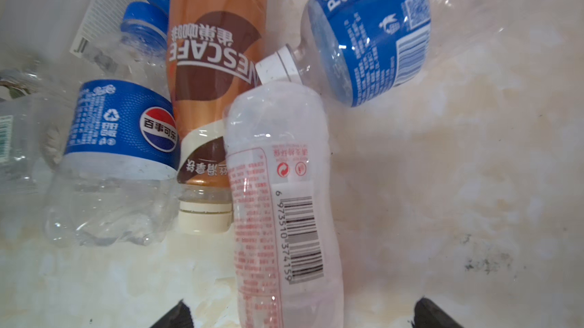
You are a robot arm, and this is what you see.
Using only one horizontal arrow key, which one, left or right, walks a crosshair from the plastic bottle located at <287, 264> onto the blue cap located at <141, 12>?
left

With a gradient filter shading the upper part of the frame, which of the blue cap located at <141, 12> or the plastic bottle located at <287, 264> receives heavier shading?
the blue cap

To bring the blue cap located at <141, 12> horizontally closer to the plastic bottle located at <287, 264>, is moving it leftward in the image the wrong way?
yes

If pixel rows were numbered from the bottom of the photo upward, which of the blue cap located at <141, 12> or the plastic bottle located at <287, 264> would sit on a lower-numbered row?
the plastic bottle

